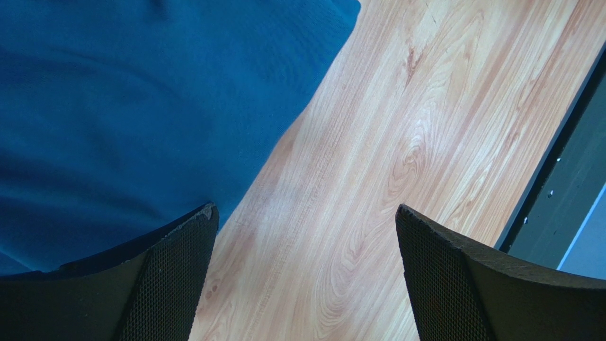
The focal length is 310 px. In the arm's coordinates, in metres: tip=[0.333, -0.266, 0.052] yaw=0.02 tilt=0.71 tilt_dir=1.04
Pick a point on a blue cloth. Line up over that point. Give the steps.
Blue cloth: pixel (158, 88)
Spot straight below the gripper: (277, 186)
Offset right in the image ≈ -0.059 m
Offset up in the image ≈ 0.058 m
Image right, in the arm's axes = (cos(yaw), sin(yaw)) = (cos(0.02), sin(0.02)) = (1.000, 0.020)
Image up, in the arm's axes = (-sin(yaw), cos(yaw)) = (-0.020, 1.000)
Move = offset right × image right + offset up × image up = -0.059 × (1.000, 0.020) + 0.058 × (-0.020, 1.000) = (-0.060, 0.057) m
Goal = tip + move = (0.333, -0.266) + (-0.060, 0.057) = (0.273, -0.209) m
Length of the move = √((-0.060)² + 0.057²) = 0.083 m
Already lined up (within 0.02 m)? 0.083 ≥ 0.02, so no
